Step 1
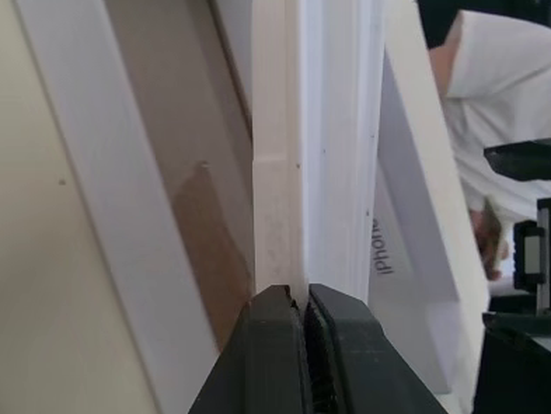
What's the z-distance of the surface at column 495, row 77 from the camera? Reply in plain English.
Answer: Close to 1.015 metres.
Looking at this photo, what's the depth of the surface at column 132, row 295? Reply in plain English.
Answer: Around 0.162 metres.
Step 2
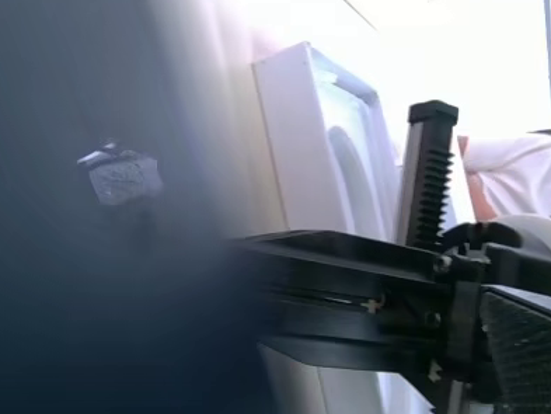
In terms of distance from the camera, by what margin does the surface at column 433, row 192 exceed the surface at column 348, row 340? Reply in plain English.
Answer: My estimate is 0.031 metres.
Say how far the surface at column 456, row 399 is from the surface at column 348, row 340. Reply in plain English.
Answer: I'd say 0.030 metres.
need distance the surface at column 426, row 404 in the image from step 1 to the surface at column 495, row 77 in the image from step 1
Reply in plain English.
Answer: Approximately 1.047 metres.
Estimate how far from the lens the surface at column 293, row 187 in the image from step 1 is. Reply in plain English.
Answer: Roughly 0.094 metres from the viewpoint.
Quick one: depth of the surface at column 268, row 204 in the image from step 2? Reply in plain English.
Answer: 0.193 metres or so.
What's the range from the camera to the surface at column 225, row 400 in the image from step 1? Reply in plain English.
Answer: The camera is 0.066 metres from the surface at column 225, row 400 in the image from step 1.
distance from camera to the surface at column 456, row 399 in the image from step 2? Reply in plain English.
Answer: 0.131 metres from the camera.
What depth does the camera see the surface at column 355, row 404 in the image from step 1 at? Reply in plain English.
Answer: It's about 0.062 metres away.
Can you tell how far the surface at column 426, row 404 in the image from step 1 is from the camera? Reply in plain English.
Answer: 0.068 metres from the camera.
